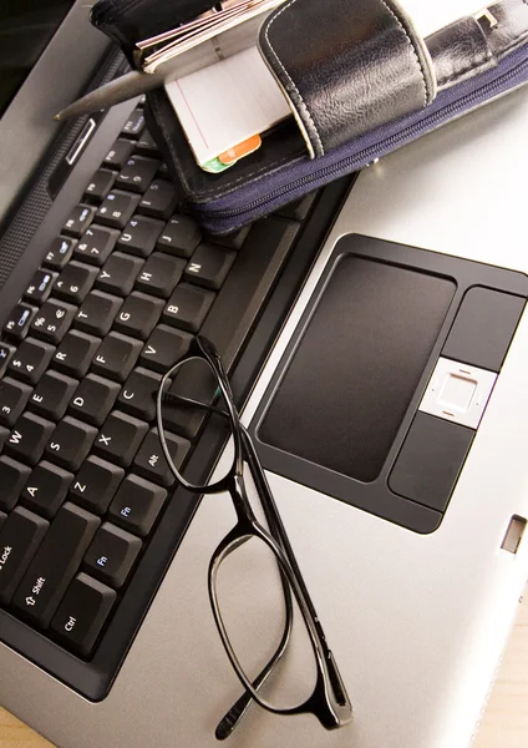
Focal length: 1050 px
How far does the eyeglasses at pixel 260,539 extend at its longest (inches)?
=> 5.2
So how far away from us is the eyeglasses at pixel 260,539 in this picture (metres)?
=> 0.339
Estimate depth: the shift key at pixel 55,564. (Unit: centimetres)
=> 36.2
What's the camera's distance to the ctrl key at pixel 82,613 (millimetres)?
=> 354
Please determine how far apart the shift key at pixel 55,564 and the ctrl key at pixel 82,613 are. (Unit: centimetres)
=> 2.0
